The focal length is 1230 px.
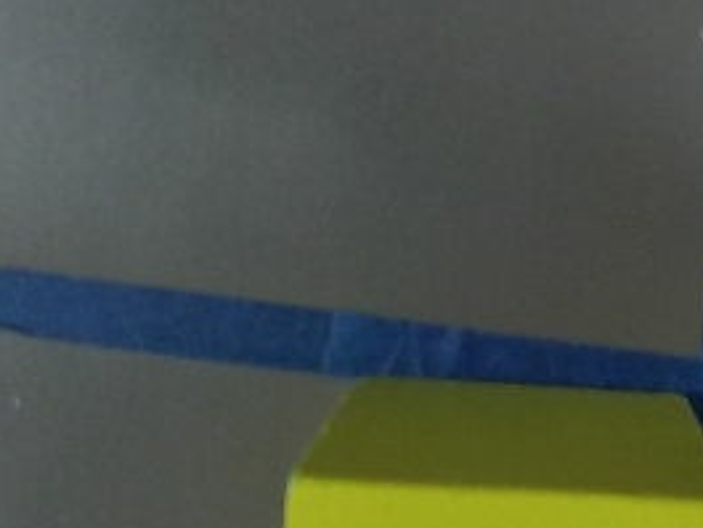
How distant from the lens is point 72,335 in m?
0.193

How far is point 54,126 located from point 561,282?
78 millimetres

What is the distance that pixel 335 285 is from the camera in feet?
0.612

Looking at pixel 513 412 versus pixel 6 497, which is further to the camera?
pixel 6 497

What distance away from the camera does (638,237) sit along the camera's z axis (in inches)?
7.04

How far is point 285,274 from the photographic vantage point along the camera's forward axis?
187 mm

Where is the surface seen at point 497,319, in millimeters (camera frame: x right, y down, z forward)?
(22, 8, 183)

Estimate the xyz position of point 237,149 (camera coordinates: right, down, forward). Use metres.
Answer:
(-0.016, -0.017, 0.186)

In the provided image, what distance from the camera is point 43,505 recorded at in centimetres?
19.8

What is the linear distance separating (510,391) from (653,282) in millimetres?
27

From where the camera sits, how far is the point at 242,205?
0.614ft

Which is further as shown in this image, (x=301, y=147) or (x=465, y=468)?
(x=301, y=147)

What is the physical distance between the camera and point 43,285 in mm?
193

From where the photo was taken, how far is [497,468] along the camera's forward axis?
139mm

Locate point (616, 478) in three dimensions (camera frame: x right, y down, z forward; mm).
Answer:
(30, 24, 136)

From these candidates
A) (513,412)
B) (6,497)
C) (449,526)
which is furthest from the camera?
(6,497)

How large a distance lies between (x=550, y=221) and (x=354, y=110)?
0.033 m

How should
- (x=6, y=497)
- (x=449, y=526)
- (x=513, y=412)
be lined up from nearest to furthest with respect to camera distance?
(x=449, y=526)
(x=513, y=412)
(x=6, y=497)

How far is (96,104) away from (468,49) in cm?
5.5

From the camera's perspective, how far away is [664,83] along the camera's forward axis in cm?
17.6

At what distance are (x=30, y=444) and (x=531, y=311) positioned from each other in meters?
0.079

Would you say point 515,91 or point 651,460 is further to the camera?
point 515,91

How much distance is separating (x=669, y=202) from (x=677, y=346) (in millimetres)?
22
